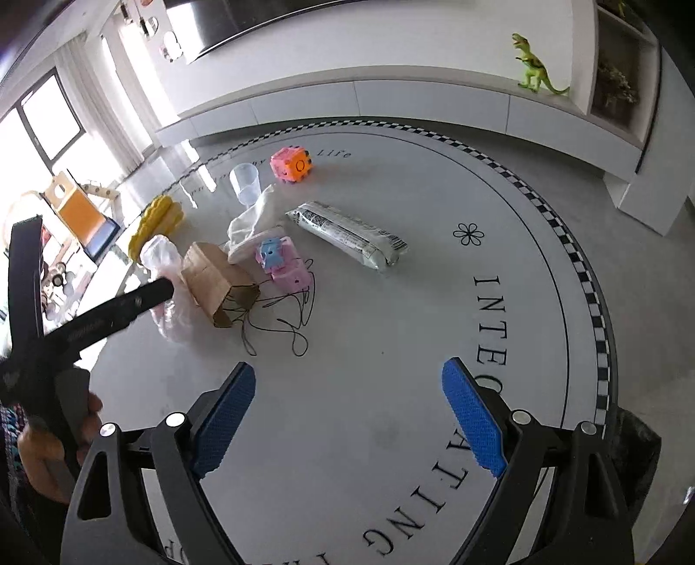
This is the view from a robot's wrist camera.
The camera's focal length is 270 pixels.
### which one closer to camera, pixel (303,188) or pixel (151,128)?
pixel (303,188)

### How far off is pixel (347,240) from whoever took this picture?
0.222 m

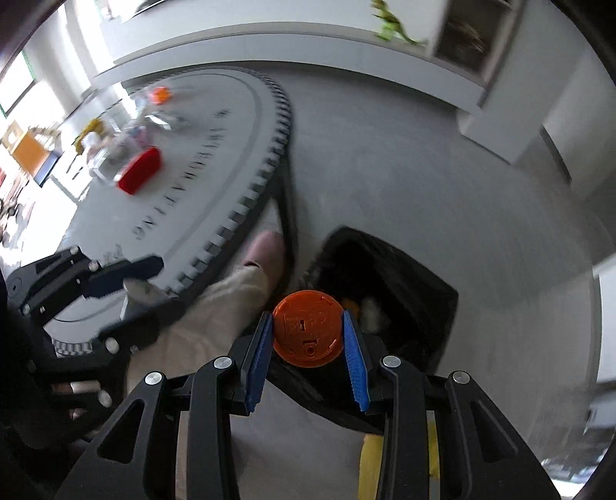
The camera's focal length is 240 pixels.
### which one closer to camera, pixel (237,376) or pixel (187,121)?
pixel (237,376)

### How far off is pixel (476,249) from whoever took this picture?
0.748 m

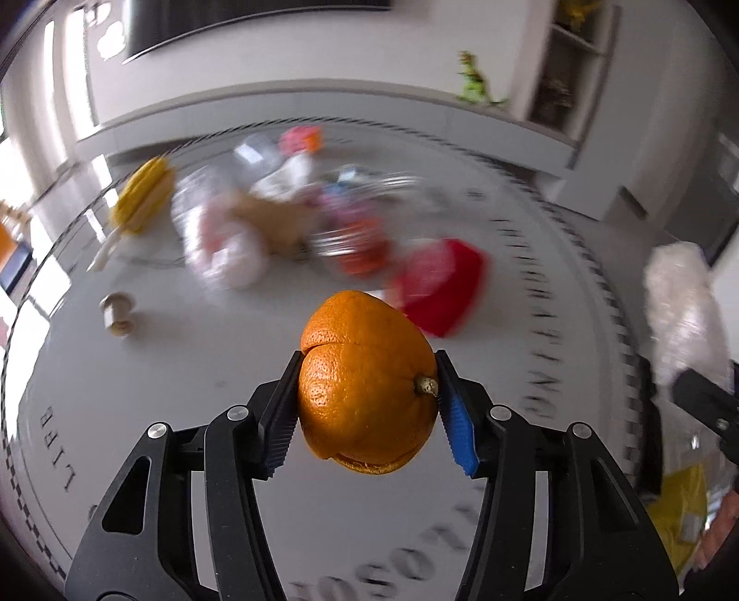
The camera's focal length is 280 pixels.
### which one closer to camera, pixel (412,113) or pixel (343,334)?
pixel (343,334)

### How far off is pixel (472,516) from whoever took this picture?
0.125 m

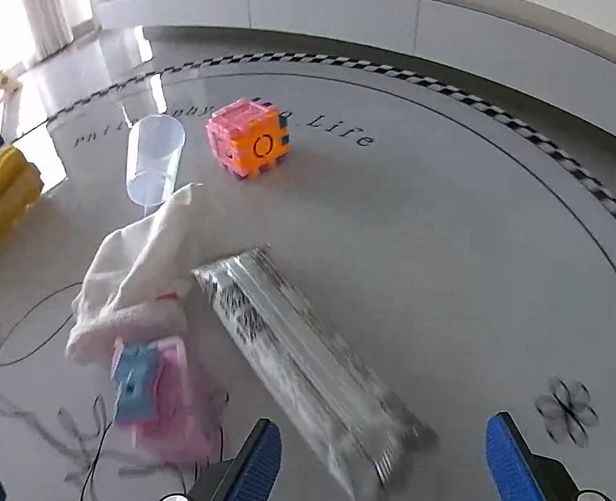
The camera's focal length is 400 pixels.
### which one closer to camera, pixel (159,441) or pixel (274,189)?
pixel (159,441)

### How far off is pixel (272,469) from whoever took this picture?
0.104 m

